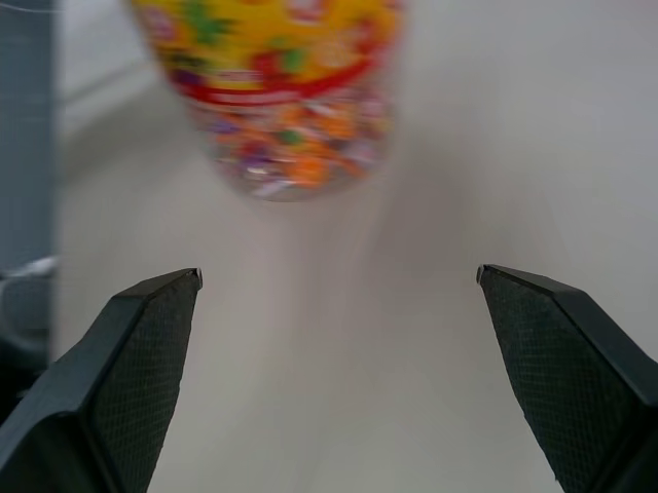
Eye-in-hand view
Check whether the distance from the camera to the surface at column 611, row 431 is below 4 cm. Return JSON.
Answer: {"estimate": false}
I wonder if the surface at column 279, row 69 is further away from the camera than the surface at column 577, row 414. Return JSON.
Answer: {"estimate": true}
Distance to the surface at column 227, row 77 exceeds distance to the surface at column 122, row 403 by how much in cm? Return JSON.
Answer: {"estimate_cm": 12.4}
Guess how far the surface at column 588, row 394 is from the lens. Answer in cm. Return JSON.
Answer: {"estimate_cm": 6.2}
What is the true 3D distance from the surface at column 279, row 69 to the surface at column 227, row 77 in cm? Return JSON.
Answer: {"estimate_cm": 2.4}
Estimate the true distance between the surface at column 577, row 414 and the surface at column 588, row 394. Answer in cm. Return JSON.
Answer: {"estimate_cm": 0.5}
How far do you reckon the surface at column 611, row 431 is from the surface at column 121, row 443 in cm? Return JSON.
Answer: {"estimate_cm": 7.3}
